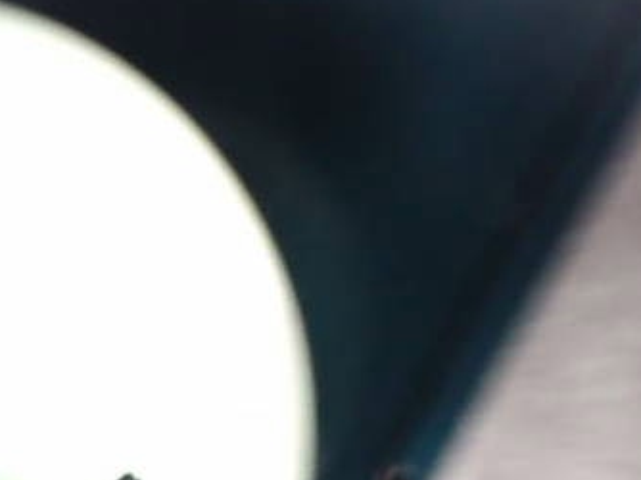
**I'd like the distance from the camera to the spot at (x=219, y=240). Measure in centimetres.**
13.6 cm.

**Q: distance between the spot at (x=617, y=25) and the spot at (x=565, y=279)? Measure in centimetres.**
5.2 cm.

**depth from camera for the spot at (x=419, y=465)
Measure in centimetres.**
18.8 cm.

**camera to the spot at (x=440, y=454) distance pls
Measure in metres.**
0.189 m.

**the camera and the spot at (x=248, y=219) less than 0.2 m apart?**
Yep.

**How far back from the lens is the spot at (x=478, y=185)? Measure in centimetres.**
18.6 cm.

